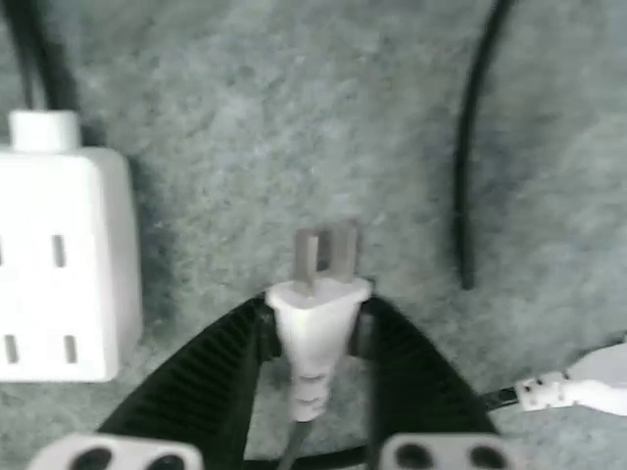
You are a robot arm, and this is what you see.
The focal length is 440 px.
From this vantage point, how far off is point (x=112, y=250) (millimeters)?
92
What depth would a depth sensor at the camera report for point (x=52, y=113) (millimeters)?
89
Report the point-to-point distance between point (x=409, y=143) and point (x=103, y=237). Give it in millimeters.
70
what depth is point (x=469, y=66) at
Give it in millimeters.
98
